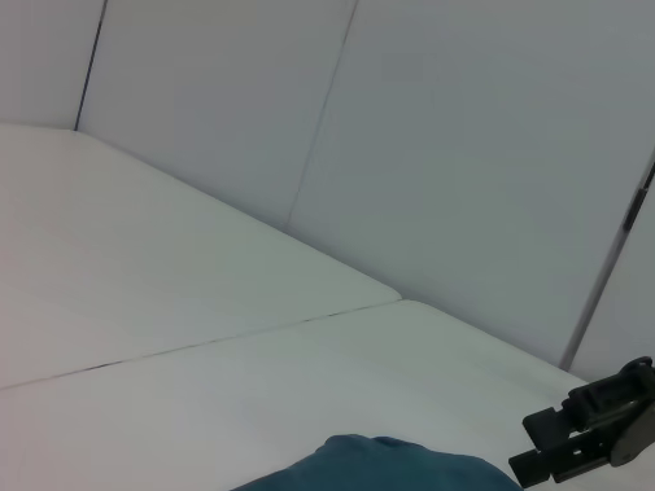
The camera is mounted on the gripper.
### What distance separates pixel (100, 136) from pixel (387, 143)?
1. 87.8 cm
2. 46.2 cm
2.

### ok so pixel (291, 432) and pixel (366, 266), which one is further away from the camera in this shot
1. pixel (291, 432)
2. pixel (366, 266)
2.

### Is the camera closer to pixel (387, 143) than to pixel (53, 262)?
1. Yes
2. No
2.

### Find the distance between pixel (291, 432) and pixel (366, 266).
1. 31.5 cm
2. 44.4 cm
2.

